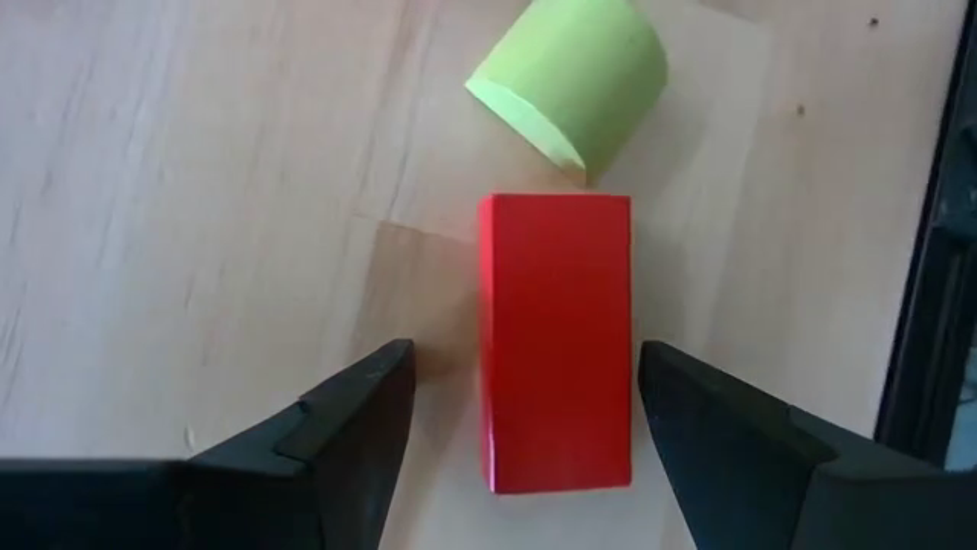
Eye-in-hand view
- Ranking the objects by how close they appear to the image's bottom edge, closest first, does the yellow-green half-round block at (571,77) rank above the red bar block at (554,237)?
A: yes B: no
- B
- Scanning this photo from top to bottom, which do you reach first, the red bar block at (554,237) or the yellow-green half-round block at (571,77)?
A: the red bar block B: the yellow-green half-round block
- B
